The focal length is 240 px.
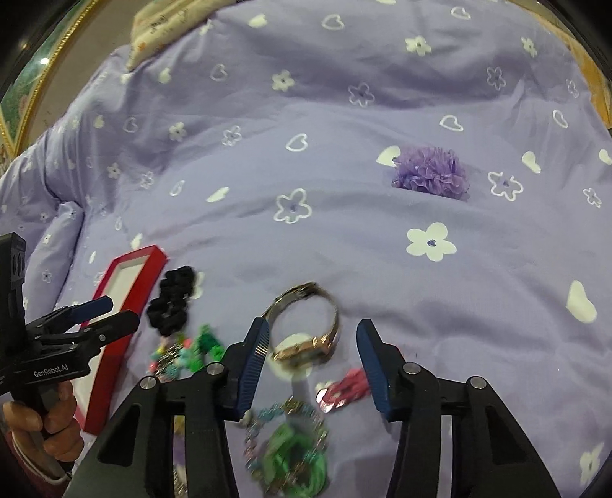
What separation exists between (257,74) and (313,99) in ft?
0.41

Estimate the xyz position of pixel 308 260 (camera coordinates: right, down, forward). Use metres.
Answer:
(-0.003, -0.002, 0.204)

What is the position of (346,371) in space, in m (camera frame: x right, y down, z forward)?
(0.023, 0.071, 0.141)

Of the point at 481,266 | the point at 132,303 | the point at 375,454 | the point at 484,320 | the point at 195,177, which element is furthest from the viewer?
the point at 195,177

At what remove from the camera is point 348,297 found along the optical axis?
17.2cm

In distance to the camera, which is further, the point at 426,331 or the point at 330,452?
the point at 426,331

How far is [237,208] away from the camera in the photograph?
28.3 centimetres

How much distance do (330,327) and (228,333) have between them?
0.295 ft

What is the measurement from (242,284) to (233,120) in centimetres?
34.3

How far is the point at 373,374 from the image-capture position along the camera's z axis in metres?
0.09

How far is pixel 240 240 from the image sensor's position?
250 millimetres

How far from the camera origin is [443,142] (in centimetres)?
25.1

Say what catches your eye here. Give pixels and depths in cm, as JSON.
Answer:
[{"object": "purple bedspread", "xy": [344, 238], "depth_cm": 20.5}, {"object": "hair clip", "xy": [346, 385], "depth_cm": 13.0}, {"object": "wristwatch", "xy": [310, 330], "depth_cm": 16.8}, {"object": "ruffled hair flower", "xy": [430, 172], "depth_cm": 18.8}]

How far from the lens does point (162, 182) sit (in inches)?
16.39

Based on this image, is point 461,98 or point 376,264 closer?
point 376,264

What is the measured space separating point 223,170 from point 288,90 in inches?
7.25

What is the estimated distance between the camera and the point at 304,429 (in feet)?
0.39

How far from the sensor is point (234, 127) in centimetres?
37.6
